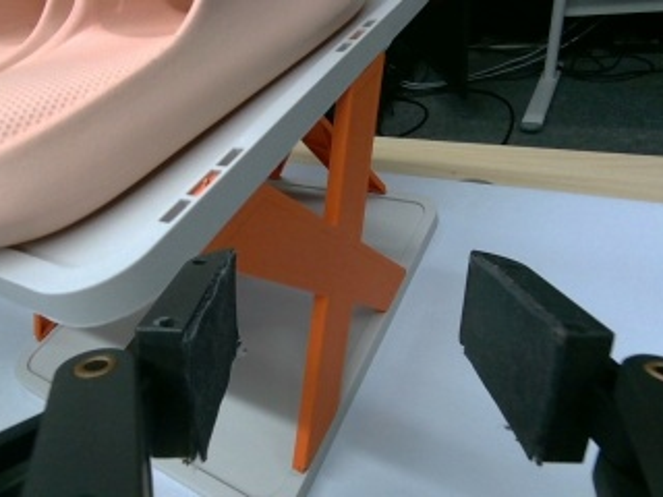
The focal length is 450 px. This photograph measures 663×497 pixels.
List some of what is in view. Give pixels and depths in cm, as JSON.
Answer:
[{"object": "slippers", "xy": [54, 94], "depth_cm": 12.2}]

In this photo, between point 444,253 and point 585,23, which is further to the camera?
point 585,23

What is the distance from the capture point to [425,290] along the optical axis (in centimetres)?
31.2

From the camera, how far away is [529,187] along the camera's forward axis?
1.319ft

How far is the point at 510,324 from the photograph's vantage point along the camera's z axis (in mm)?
83

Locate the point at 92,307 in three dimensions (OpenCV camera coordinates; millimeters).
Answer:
(-58, 14, 106)

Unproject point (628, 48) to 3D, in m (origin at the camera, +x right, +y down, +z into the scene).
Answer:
(1.192, -0.804, 1.868)

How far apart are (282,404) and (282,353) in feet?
0.116

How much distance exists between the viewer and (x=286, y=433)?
0.797ft

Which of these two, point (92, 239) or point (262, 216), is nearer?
point (92, 239)

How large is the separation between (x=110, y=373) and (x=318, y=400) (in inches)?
6.50

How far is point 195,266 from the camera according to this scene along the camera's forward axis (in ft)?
0.334

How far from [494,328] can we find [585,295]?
234 millimetres

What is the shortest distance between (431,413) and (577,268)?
142 millimetres

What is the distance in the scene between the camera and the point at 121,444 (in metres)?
0.050

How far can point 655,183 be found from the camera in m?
0.378

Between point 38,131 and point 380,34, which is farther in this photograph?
point 380,34

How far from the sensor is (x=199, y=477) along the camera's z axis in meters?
0.233
